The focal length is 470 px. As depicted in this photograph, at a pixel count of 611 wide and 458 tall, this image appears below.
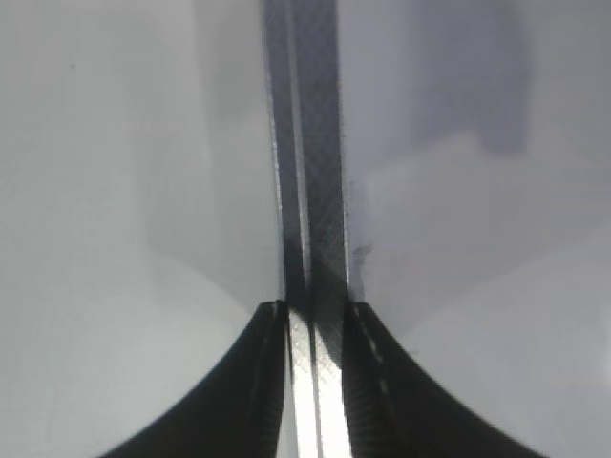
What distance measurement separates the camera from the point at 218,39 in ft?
0.377

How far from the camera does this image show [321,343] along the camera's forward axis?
0.129m

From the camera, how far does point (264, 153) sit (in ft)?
0.398

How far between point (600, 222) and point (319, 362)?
8.8 centimetres

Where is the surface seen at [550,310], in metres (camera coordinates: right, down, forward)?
(0.072, 0.028, 0.139)

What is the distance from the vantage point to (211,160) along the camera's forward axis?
0.121 metres

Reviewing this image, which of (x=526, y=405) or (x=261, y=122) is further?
(x=526, y=405)

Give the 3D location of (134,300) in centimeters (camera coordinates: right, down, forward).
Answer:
(-4.6, 2.3, 12.7)

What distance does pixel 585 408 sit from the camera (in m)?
0.147

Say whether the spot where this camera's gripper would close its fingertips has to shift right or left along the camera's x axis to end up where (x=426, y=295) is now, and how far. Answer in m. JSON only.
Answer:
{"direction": "right", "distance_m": 0.032}

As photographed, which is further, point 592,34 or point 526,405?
point 526,405

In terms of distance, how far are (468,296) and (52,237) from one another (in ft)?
0.373

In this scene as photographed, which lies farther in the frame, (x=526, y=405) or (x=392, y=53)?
(x=526, y=405)

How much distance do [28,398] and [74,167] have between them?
67 millimetres

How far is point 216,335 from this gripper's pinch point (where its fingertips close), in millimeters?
30

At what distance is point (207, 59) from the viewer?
0.380ft

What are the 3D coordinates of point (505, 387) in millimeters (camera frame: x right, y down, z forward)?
(60, 53, 143)

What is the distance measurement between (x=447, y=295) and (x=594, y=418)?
0.066 m

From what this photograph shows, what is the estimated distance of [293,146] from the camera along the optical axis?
0.118 metres

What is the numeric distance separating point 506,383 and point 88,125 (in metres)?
0.138

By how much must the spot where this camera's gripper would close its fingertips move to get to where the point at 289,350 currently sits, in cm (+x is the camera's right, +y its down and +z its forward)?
(-0.7, 0.6, 0.8)

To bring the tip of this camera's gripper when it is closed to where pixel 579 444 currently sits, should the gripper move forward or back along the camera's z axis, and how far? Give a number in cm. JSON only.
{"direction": "forward", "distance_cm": 3.0}

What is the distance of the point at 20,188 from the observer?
0.118 metres

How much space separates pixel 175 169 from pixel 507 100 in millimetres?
88

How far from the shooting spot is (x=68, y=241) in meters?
0.122
